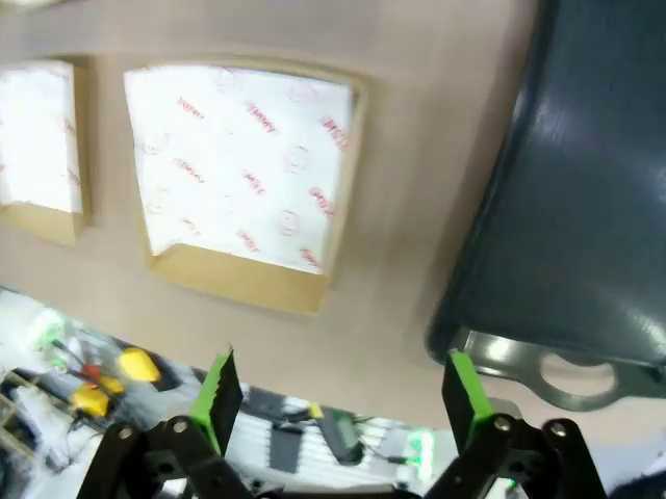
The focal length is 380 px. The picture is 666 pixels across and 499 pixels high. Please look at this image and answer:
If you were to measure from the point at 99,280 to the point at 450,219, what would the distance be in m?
0.304

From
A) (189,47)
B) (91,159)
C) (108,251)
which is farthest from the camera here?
(108,251)

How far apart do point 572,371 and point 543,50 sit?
0.240 metres

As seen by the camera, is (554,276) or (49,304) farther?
(49,304)

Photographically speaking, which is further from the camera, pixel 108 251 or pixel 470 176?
pixel 108 251

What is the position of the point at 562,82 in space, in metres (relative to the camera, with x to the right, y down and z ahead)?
(0.124, -0.095, 0.163)

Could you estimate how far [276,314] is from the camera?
0.930 ft

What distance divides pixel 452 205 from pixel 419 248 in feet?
0.117

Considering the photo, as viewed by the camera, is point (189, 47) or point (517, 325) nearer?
point (189, 47)

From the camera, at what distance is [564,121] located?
0.173 metres

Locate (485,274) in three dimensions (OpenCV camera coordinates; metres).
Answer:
(0.098, 0.011, 0.230)

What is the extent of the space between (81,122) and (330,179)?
19.5 cm

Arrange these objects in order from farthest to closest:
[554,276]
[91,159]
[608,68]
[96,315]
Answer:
[96,315] → [91,159] → [554,276] → [608,68]

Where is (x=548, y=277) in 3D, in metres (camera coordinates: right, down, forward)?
(0.142, 0.013, 0.222)

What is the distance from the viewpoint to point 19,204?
0.275 m

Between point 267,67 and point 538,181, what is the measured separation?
168 mm

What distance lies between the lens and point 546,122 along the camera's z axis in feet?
0.577

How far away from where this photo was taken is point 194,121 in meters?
0.208

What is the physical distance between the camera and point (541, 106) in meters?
0.172

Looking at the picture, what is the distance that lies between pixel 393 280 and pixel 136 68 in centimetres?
22.7

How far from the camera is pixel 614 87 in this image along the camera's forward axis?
156mm

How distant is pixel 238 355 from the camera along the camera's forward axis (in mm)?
315

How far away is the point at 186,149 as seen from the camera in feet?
0.723
